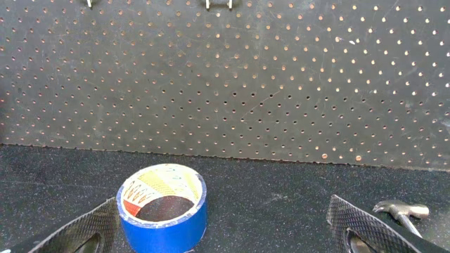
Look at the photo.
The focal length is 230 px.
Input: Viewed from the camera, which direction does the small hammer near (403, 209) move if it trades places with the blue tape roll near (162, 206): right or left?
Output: Left
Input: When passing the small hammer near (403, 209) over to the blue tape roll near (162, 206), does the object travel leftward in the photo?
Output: Yes
